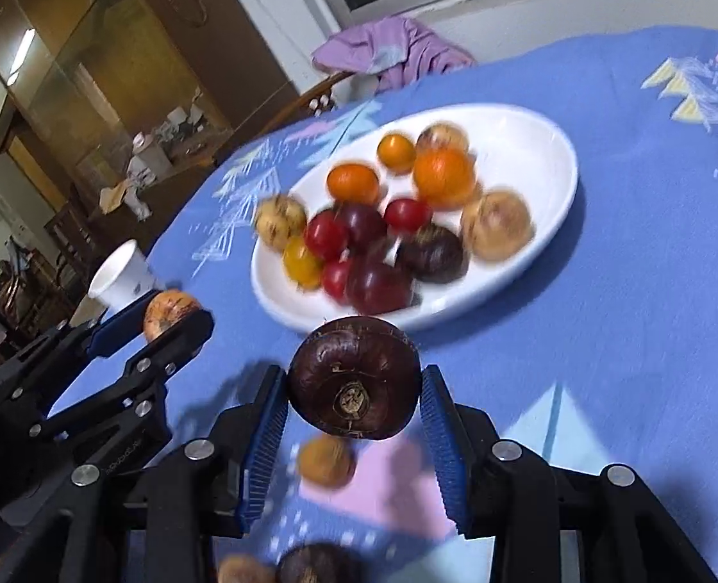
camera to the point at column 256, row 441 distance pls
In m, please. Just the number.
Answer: 0.081
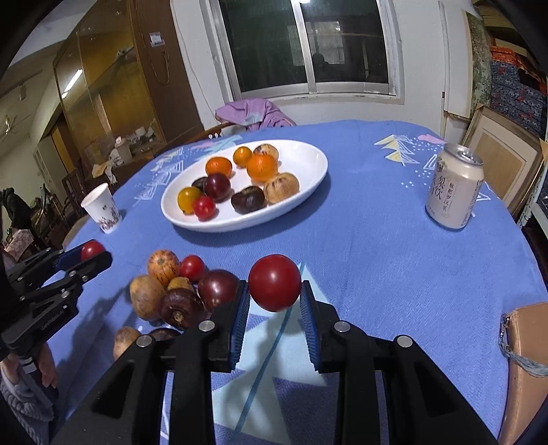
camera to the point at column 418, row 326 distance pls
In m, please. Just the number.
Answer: 0.131
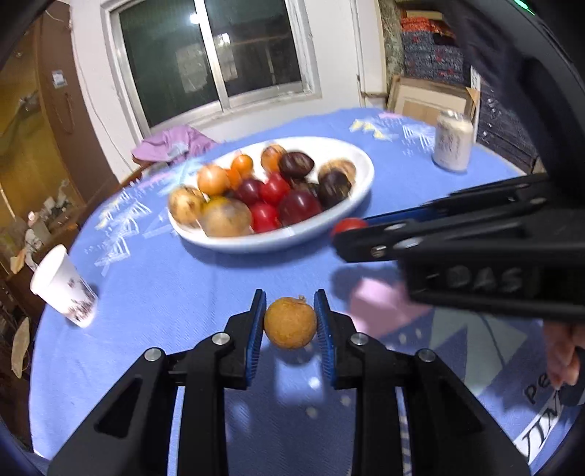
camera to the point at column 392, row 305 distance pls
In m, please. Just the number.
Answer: 0.152
